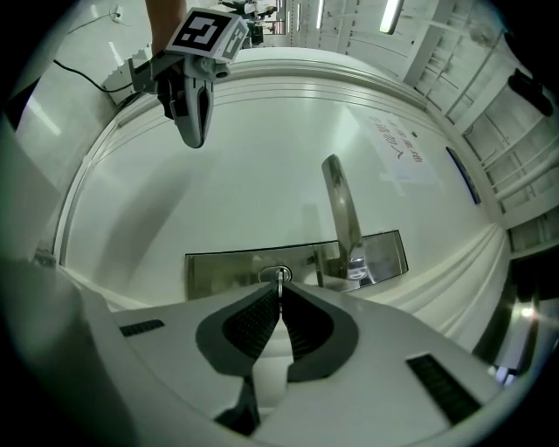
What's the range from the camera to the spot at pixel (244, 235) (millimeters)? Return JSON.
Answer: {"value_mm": 184}
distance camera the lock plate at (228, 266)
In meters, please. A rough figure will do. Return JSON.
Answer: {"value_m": 0.16}
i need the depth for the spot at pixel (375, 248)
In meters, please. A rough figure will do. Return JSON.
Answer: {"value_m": 0.17}
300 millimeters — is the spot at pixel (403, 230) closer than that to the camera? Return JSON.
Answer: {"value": true}
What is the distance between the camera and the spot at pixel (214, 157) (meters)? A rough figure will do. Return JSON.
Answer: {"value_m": 0.23}
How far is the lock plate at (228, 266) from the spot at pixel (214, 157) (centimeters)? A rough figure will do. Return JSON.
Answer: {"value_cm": 21}
